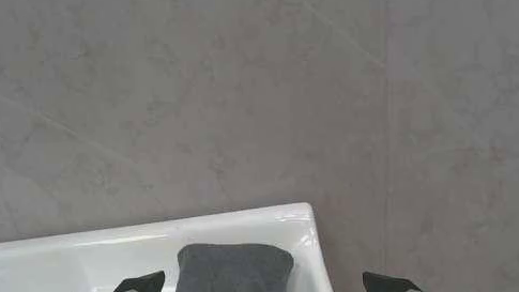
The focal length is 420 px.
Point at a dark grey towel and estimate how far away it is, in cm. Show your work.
Pixel: (226, 279)
Opposite edges: (178, 278), (286, 281)
Span in pixels = √((286 − 178)² + (281 − 278)²) = 108 px
True span ≈ 8.7 cm
Distance from the camera = focal length × true span / span in pixels = 420 × 8.7 / 108 = 33.8 cm
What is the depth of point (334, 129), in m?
0.373
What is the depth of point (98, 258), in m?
0.385
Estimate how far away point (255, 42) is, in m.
0.337
